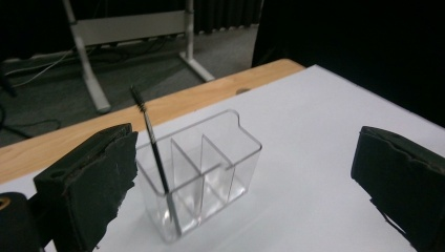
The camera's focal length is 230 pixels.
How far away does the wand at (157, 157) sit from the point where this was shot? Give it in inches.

Depth: 8.2 in.

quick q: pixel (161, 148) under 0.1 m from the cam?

No

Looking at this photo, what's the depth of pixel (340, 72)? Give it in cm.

About 124.7 cm.

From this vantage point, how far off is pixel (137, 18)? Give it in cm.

Pixel (137, 18) sits about 146.9 cm away.

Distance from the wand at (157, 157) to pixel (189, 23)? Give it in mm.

approx 1592 mm

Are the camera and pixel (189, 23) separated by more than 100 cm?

Yes

